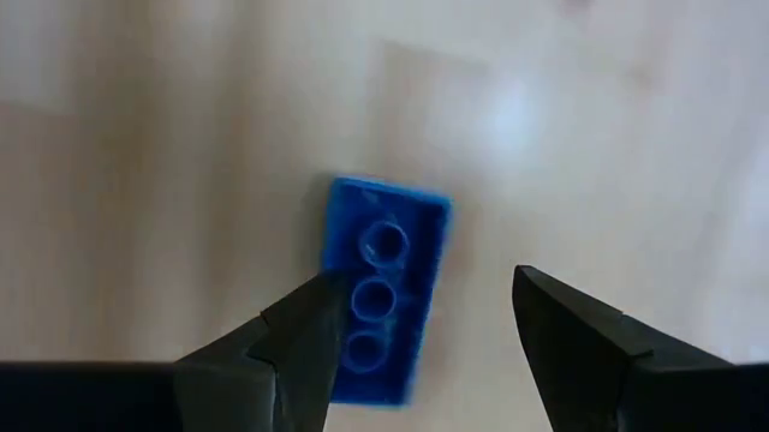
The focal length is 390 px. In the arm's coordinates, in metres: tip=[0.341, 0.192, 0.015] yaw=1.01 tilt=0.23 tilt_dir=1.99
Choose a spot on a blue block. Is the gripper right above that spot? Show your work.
Blue block: at (381, 286)
Where the gripper would land: (425, 281)
Error right in the image ≈ -0.012 m
Error up in the image ≈ 0.001 m
Image right, in the arm's axes = (cos(yaw), sin(yaw)) = (cos(1.01), sin(1.01)) = (0.532, 0.847)
Image up, in the arm's axes = (-sin(yaw), cos(yaw)) = (-0.847, 0.532)
Move = error right × image right + error up × image up = -0.012 × (0.532, 0.847) + 0.001 × (-0.847, 0.532) = (-0.007, -0.010) m
Target = tip + move = (0.341, 0.192) + (-0.007, -0.010) = (0.334, 0.182) m
Distance to move = √((-0.007)² + (-0.010)²) = 0.012 m
Lined up (within 0.02 m)? 0.012 < 0.02, so yes
